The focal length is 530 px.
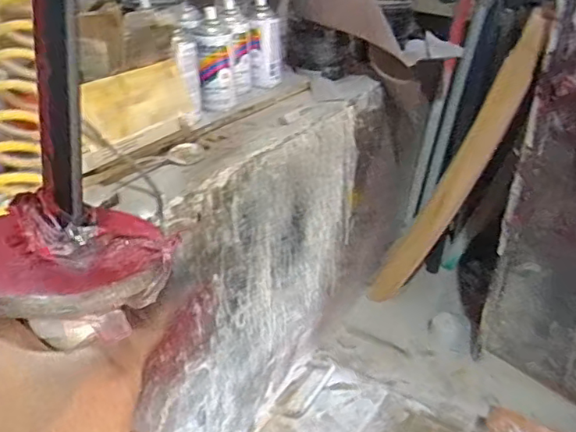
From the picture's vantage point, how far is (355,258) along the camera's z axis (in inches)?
49.33

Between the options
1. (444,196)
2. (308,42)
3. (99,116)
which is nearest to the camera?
(99,116)

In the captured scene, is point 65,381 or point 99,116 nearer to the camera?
point 65,381

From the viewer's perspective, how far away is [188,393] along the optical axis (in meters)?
0.806

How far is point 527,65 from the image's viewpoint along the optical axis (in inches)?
35.16

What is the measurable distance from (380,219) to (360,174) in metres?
0.213

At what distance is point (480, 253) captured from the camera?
1412 millimetres

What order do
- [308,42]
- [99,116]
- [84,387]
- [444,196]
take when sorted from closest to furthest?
[84,387] → [99,116] → [308,42] → [444,196]

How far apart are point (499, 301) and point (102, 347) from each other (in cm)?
103.6

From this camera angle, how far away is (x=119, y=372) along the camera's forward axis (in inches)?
7.63

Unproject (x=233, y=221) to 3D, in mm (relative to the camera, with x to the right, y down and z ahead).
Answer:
(-76, 8, 771)

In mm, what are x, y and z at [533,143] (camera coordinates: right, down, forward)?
(433, -129, 907)

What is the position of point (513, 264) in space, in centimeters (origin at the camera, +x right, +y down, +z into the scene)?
(45.1, 9.7, 103.0)

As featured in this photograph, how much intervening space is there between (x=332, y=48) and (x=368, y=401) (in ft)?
2.384

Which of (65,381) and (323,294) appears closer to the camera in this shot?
(65,381)

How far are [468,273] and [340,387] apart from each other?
554 mm

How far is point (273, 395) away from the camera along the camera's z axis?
1058 millimetres

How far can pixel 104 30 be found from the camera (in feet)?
2.448

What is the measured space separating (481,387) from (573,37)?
717 millimetres

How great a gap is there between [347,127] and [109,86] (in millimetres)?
471

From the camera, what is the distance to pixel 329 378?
113.9cm

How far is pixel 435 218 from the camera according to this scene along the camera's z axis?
1.229 meters

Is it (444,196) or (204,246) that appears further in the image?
(444,196)
